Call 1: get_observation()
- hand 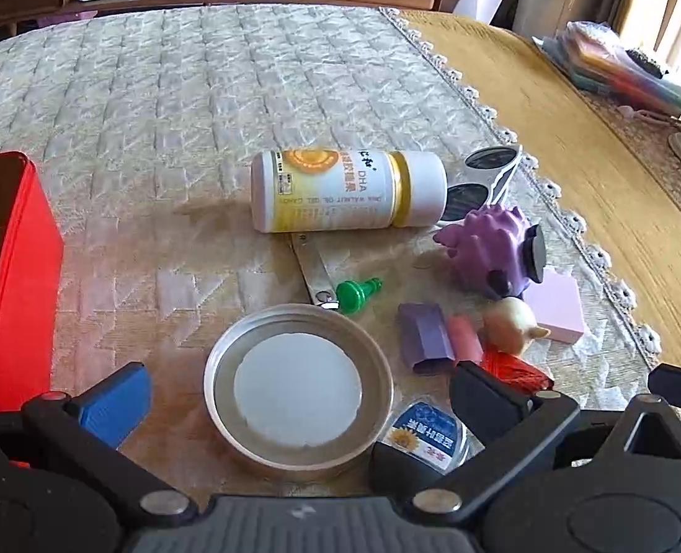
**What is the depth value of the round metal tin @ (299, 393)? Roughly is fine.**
About 19 cm.

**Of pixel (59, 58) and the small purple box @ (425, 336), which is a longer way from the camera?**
Pixel (59, 58).

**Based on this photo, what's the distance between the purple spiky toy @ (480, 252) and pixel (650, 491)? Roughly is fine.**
About 18 cm.

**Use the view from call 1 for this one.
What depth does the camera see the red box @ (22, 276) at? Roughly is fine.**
About 17 cm.

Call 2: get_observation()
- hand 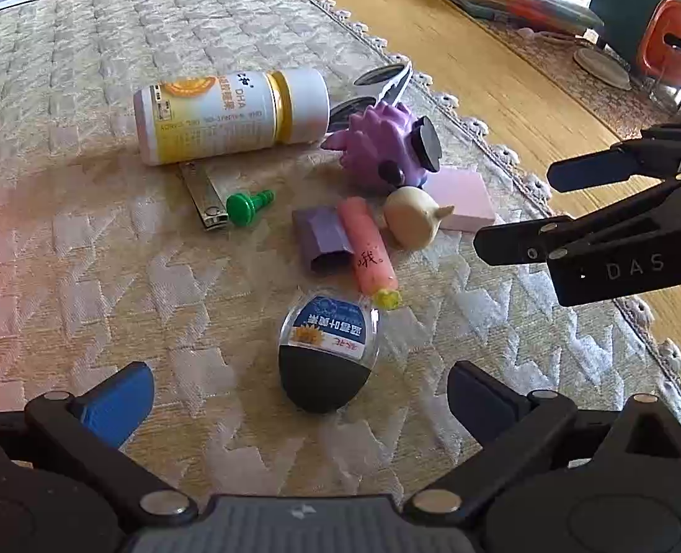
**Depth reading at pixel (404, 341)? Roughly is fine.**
About 20 cm.

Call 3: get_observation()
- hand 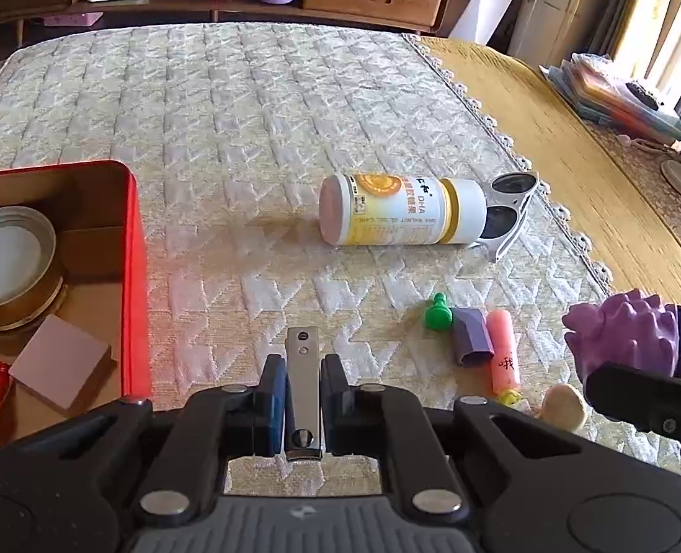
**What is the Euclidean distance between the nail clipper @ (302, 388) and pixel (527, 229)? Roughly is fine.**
About 30 cm.

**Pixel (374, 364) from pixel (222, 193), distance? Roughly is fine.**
About 16 cm.

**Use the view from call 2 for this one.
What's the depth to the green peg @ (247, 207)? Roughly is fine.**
About 22 cm.

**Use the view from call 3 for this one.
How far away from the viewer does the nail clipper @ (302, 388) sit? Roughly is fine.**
About 12 cm.

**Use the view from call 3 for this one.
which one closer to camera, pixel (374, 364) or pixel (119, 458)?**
Pixel (119, 458).

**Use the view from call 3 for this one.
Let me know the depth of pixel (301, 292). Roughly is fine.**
About 27 cm.

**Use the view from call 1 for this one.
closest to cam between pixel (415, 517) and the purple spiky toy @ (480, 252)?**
Pixel (415, 517).

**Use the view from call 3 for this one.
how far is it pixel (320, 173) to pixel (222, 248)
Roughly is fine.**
About 11 cm.

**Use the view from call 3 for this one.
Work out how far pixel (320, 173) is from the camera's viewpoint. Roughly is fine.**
About 35 cm.

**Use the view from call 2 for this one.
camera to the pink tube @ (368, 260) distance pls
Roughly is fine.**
About 21 cm.

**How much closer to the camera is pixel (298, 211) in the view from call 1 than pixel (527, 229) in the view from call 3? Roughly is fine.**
12 cm.

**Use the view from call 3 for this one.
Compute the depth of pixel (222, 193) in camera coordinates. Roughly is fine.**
About 31 cm.

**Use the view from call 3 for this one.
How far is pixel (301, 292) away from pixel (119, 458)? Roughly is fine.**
About 21 cm.

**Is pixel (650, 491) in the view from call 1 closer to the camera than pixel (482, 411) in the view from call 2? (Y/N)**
Y.

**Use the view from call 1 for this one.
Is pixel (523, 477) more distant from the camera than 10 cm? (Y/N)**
N.

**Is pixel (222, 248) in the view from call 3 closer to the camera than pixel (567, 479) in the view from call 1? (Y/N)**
N.

